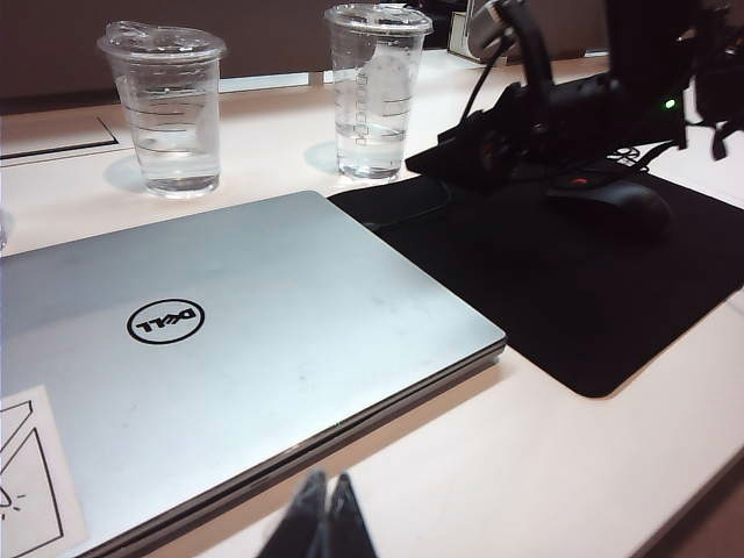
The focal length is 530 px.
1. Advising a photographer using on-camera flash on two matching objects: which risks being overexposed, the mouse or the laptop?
the laptop
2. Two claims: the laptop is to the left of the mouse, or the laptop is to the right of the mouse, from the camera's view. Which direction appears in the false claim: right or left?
right
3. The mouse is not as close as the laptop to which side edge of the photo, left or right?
left
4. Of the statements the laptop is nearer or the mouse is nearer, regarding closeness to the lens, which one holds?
the laptop is nearer
